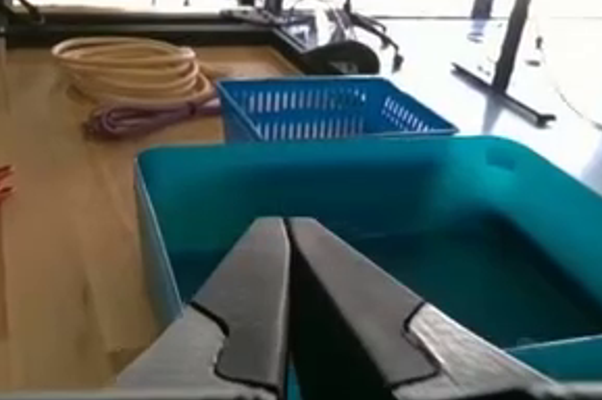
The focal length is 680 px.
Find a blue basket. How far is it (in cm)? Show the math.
Pixel: (280, 107)
Opposite edges: (224, 111), (422, 104)
Size in the image = sqrt((422 - 224)^2 + (111 - 104)^2) = 198 px
True size ≈ 15.0 cm
Depth = focal length * true size / size in the image = 680 * 15.0 / 198 = 51.5 cm
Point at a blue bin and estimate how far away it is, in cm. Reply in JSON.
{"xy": [488, 230], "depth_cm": 42.4}
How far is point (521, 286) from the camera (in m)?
0.39
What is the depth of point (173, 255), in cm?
37.7
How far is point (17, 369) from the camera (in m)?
0.30
